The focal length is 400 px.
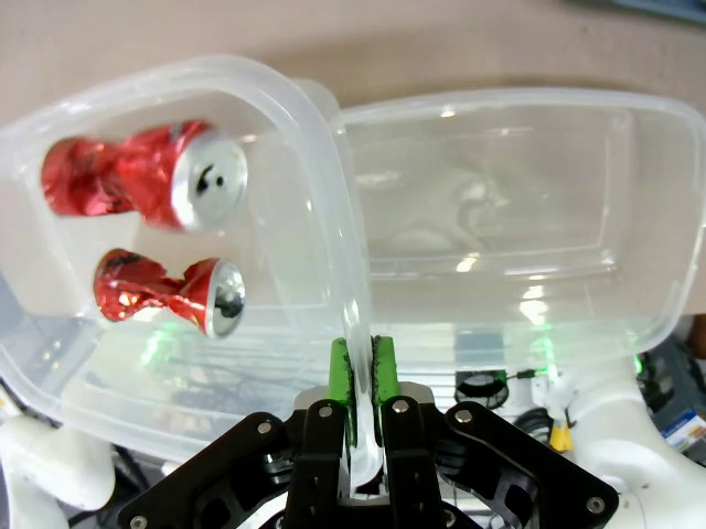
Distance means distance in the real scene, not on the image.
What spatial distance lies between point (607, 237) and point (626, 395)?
0.218 m

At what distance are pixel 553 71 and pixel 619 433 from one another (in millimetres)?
388

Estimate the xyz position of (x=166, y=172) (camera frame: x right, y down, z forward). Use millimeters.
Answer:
(-83, -45, 161)

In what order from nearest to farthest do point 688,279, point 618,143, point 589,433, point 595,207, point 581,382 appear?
point 688,279 → point 618,143 → point 595,207 → point 589,433 → point 581,382

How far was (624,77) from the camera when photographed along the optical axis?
24.9cm

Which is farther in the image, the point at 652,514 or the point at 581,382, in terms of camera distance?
the point at 581,382

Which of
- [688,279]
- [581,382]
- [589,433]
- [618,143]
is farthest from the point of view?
[581,382]

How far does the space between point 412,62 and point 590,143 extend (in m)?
0.165

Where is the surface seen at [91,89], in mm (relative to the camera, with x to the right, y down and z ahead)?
(-273, -191, 323)

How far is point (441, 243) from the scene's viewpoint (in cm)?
36.8

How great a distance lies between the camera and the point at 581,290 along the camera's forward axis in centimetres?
35.0

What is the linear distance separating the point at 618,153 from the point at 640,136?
28 millimetres

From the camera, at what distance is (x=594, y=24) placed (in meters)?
0.233

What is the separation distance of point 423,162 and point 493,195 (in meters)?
0.069

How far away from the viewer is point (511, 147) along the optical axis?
1.002 feet

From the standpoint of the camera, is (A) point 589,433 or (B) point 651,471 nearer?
(B) point 651,471

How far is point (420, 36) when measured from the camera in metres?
0.271

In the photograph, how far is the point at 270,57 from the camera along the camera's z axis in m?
0.298

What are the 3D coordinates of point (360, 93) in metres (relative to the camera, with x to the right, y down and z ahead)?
(0.005, -0.147, 0.305)

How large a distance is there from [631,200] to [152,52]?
46.8cm

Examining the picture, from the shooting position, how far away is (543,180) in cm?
31.4

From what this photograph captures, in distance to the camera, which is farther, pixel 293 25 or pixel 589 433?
pixel 589 433

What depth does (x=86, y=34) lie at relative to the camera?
298 millimetres
